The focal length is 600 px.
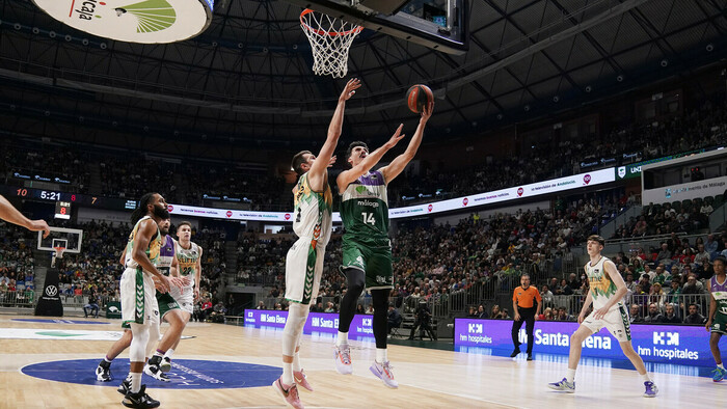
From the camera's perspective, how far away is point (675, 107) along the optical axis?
87.8ft

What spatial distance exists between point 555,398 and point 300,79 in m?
30.4

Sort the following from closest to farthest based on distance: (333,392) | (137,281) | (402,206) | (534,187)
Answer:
(137,281), (333,392), (534,187), (402,206)

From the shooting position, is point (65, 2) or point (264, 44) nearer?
point (65, 2)

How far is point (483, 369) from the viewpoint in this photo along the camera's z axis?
10.2 m

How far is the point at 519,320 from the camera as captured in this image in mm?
13289

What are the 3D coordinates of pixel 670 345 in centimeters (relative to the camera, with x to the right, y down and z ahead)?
(661, 303, 1288)

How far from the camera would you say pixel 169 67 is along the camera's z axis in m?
34.5

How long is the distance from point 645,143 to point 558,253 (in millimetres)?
7097

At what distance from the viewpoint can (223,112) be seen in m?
39.2

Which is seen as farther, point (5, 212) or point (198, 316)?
point (198, 316)

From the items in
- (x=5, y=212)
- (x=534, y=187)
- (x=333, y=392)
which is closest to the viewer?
(x=5, y=212)

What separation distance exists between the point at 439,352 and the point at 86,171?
3201cm

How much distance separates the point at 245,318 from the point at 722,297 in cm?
2378

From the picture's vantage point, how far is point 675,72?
25.5m

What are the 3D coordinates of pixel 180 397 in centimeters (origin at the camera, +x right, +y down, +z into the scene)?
(-178, 187, 580)

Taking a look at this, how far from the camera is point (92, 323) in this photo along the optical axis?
20.2 meters

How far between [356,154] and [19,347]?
7.59 meters

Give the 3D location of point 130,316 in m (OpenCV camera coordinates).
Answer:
(-2.06, 0.98, 5.27)

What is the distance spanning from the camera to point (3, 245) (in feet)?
105

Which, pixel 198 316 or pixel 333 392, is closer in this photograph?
pixel 333 392

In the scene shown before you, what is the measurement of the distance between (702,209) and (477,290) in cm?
808

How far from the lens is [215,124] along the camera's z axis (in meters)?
40.4
